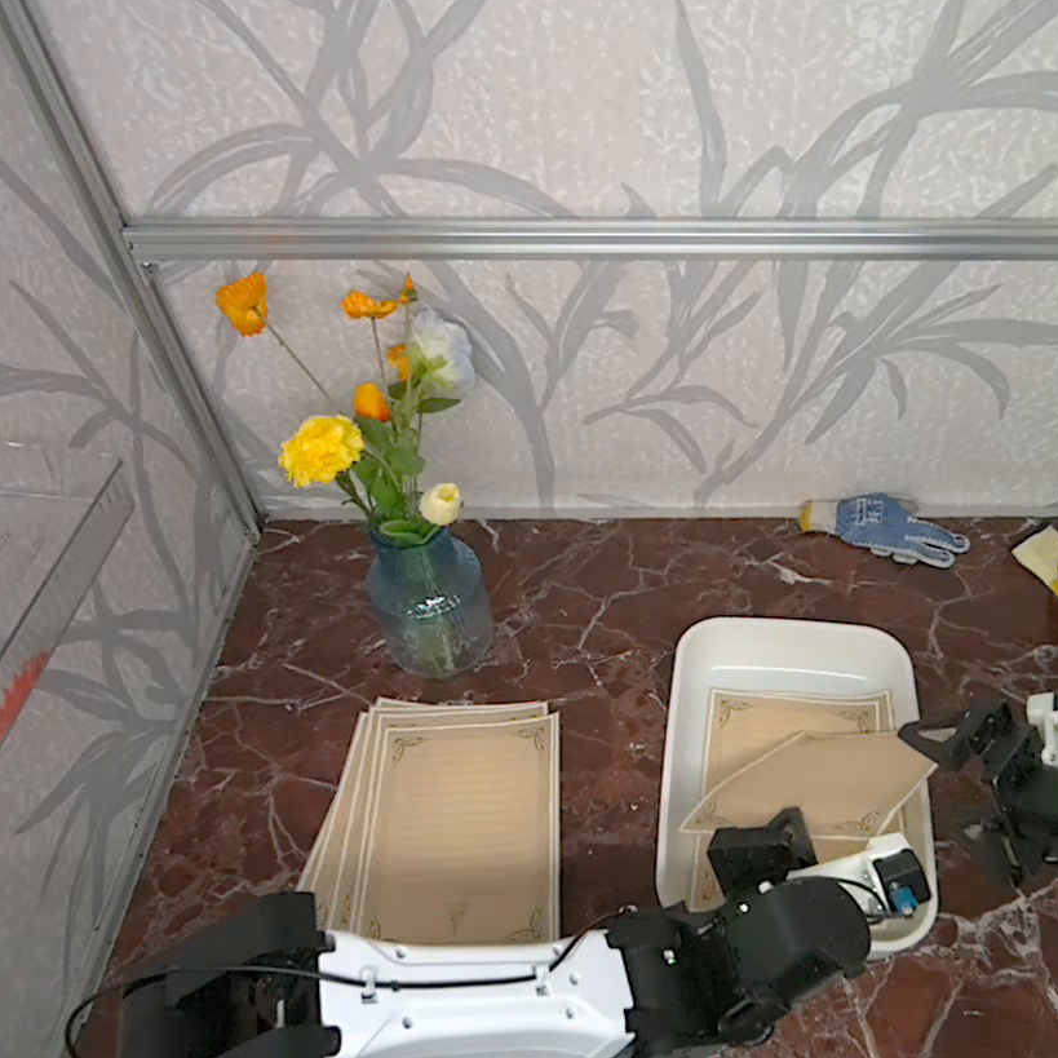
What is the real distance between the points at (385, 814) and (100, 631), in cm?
34.3
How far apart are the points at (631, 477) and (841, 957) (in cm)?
78.9
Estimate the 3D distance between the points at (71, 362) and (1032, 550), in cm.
108.0
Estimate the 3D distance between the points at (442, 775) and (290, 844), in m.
0.160
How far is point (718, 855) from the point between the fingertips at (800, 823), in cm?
11.3
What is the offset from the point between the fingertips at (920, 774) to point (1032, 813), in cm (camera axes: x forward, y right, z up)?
-10.3, 5.2, -0.9
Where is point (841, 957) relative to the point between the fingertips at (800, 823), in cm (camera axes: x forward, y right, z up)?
-22.6, -0.9, -2.4
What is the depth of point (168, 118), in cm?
88.5
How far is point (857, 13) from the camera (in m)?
0.828
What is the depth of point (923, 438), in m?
1.194
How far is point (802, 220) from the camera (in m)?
0.967
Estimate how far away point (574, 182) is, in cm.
94.3
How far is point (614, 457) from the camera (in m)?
1.211
